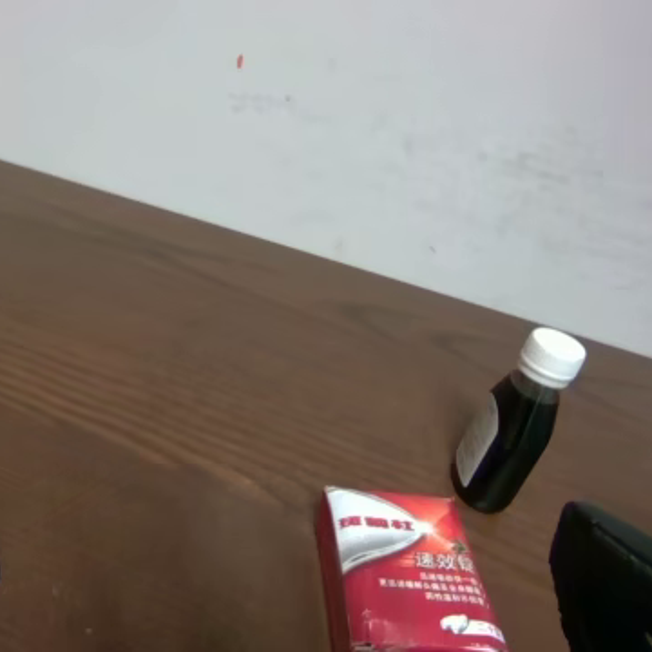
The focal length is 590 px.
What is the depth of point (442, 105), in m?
0.520
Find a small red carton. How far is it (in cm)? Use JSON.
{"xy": [402, 580], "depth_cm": 25.4}
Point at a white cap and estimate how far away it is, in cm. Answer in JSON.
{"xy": [551, 352], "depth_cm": 30.8}
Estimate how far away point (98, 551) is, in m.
0.279
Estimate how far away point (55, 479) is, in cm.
31.0
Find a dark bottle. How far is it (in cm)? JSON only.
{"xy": [511, 428], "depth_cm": 32.8}
